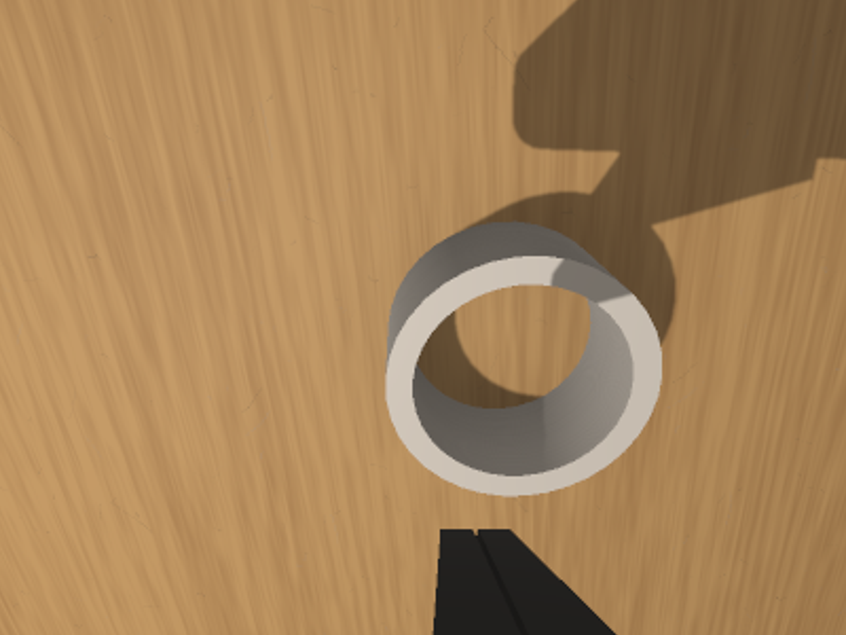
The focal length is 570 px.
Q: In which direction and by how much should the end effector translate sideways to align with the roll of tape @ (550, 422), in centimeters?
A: 5.6 to the right
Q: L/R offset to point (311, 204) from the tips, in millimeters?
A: 41 to the left
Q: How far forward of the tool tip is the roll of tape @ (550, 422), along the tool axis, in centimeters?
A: 12.1
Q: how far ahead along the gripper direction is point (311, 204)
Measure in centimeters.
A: 13.3
